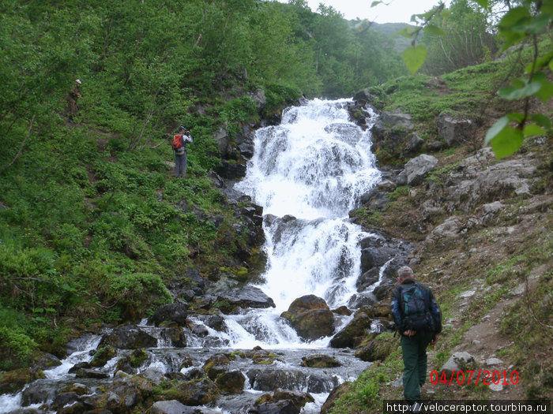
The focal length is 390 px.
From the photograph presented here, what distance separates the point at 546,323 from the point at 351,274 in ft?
32.1

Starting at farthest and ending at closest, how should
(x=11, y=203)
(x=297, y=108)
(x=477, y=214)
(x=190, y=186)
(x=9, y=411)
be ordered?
(x=297, y=108) → (x=190, y=186) → (x=477, y=214) → (x=11, y=203) → (x=9, y=411)

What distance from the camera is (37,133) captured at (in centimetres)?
1108

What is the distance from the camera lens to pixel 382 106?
27.6 metres

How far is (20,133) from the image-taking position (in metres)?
10.9

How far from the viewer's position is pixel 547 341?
4.43m

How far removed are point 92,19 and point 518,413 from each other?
13.3 m

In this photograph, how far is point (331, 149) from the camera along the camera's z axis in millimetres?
21625

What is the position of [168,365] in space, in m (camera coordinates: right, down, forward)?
(-2.22, 3.27, 8.12)

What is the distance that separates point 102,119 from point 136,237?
302 inches

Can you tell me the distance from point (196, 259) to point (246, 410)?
8286 mm

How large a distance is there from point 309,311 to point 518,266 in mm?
5504

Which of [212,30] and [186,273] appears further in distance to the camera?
[212,30]

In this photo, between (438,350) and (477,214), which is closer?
(438,350)

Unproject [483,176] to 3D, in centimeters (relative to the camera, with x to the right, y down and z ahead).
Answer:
(706, -105, 1347)

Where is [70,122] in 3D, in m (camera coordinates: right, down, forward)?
(-8.27, -3.40, 15.84)

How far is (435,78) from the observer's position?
94.1 ft

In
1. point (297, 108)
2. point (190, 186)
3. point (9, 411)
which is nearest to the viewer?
point (9, 411)

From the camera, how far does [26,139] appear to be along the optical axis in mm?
10484

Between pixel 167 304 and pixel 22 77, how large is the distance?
658cm

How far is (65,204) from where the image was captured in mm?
11445

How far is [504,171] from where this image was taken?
1284 cm

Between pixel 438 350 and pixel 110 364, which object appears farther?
pixel 110 364
